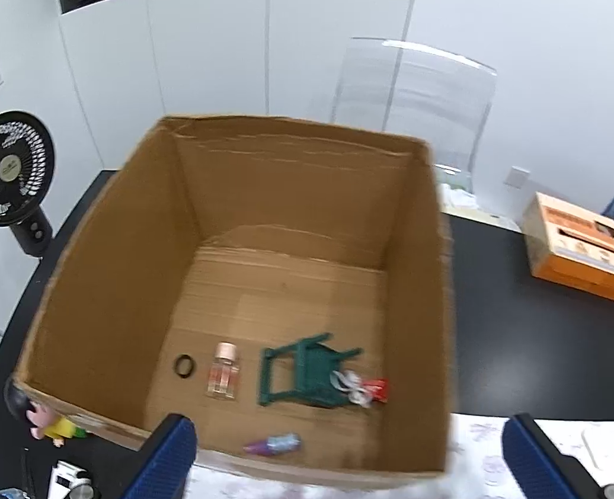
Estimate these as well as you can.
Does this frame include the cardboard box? yes
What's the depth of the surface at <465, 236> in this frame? roughly 55.0 cm
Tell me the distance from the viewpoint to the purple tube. roughly 32.4 cm
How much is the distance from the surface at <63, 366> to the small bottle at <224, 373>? roughly 18.9 cm
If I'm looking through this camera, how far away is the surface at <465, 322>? roughly 45.1 cm
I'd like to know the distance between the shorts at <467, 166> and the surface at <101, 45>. shorts not visible
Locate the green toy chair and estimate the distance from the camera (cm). <309, 372>, 34.9 cm
